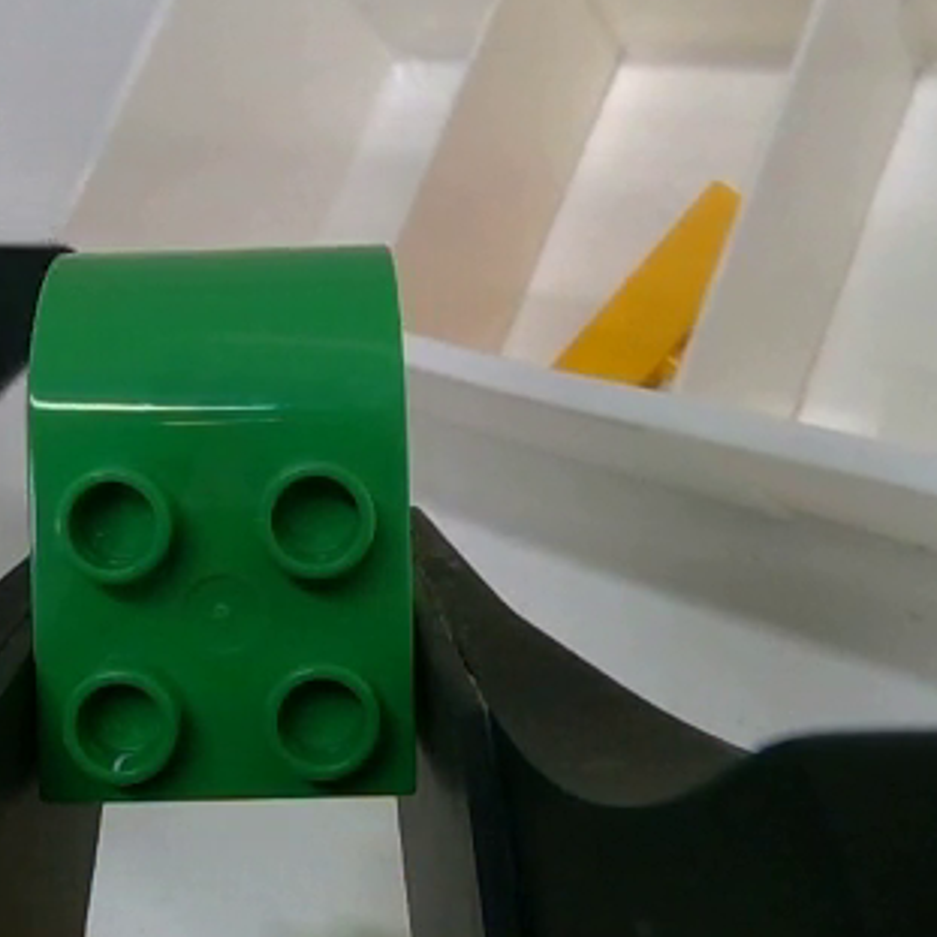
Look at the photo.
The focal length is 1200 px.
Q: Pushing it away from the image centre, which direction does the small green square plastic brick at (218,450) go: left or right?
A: Left
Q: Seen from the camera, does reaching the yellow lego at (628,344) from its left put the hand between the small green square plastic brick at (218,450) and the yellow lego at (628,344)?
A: Yes
